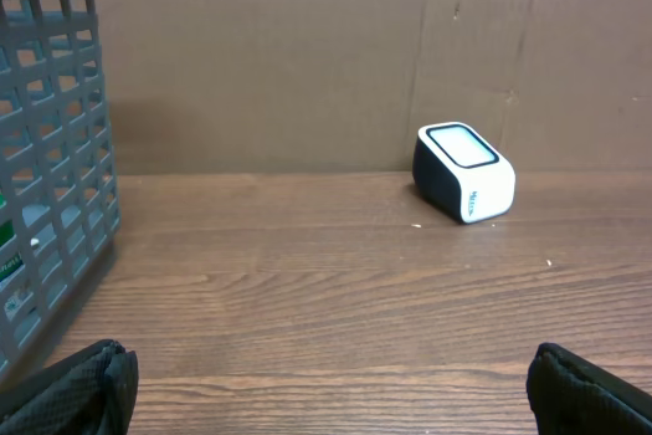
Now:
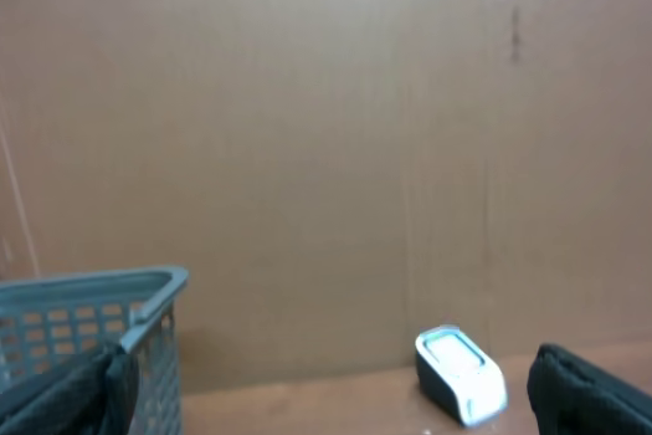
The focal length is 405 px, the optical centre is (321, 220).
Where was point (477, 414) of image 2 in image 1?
[477, 213]
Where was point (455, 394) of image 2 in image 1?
[458, 184]
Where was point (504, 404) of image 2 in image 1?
[508, 209]
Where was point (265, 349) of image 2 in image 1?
[232, 131]
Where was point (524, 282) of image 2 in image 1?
[557, 84]
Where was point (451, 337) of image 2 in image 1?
[460, 129]
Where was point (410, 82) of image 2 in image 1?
out of view
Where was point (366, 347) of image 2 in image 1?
[355, 142]
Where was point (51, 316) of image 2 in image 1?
out of view
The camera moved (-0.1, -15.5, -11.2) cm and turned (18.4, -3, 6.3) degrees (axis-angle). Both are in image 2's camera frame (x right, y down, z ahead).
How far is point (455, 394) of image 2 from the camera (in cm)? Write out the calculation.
Same point in image 1: (458, 184)
Lens distortion: small
Without the rotation = (458, 184) rotated by (-18.4, 3, -6.3) degrees = (487, 299)
Parallax in y = 299 - 394 = -95 px
Pixels from centre = 299 - 220 = 79 px
Depth = (focal length × move down - pixels from centre × move ahead) / parallax = (405 × (-15.5) - 79 × (-11.2)) / (-95) = (-6277.5 - (-884.8)) / (-95) = -5392.7 / (-95) = 56.8 cm
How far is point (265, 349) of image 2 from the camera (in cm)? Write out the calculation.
Same point in image 1: (232, 131)
Lens distortion: small
Without the rotation = (232, 131) rotated by (-18.4, 3, -6.3) degrees = (253, 271)
Parallax in y = 271 - 349 = -78 px
Pixels from centre = 271 - 220 = 51 px
Depth = (focal length × move down - pixels from centre × move ahead) / parallax = (405 × (-15.5) - 51 × (-11.2)) / (-78) = (-6277.5 - (-571.2)) / (-78) = -5706.3 / (-78) = 73.2 cm
